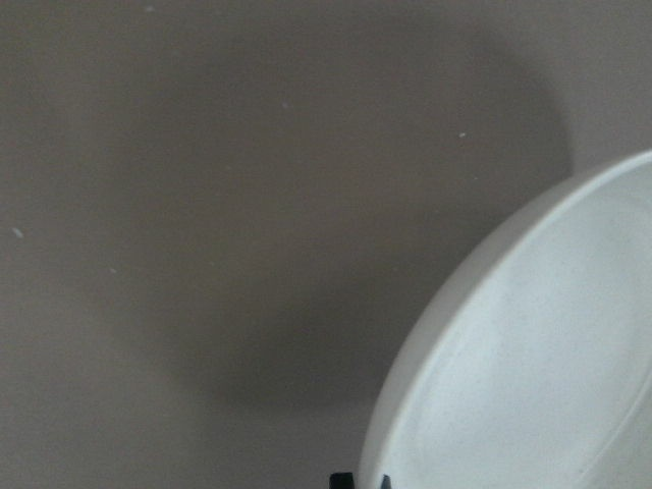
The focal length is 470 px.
The vector from the plate at [529, 357] to pixel [612, 296] has a length of 4.5 centimetres.
Straight-line distance, pixel [431, 352] to pixel [22, 31]: 15.4 centimetres.
The nearer to the camera, of pixel [431, 352] and the plate at [529, 357], is pixel [431, 352].
Along the camera's viewing axis, pixel [47, 23] is 13.5 centimetres out.
Between pixel [22, 31] and pixel [612, 296], the nearer to the camera turns out to be pixel [22, 31].
